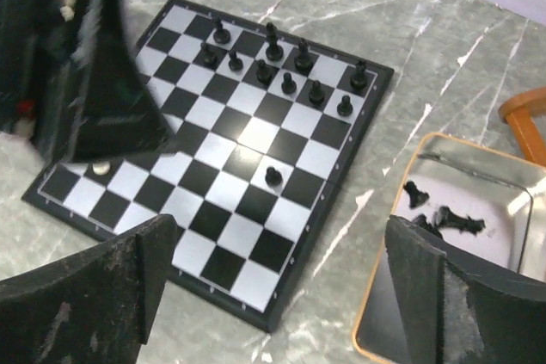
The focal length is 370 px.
Q1. To grab the small black pawn at pixel (344, 107), do I steer left or right? Use a full sentence.
A1. For alignment with the small black pawn at pixel (344, 107), the direction of travel is right.

Q2. Give the depth of the small black pawn at pixel (344, 107) relative to the camera. Use a full sentence.
A2. The estimated depth of the small black pawn at pixel (344, 107) from the camera is 0.366 meters.

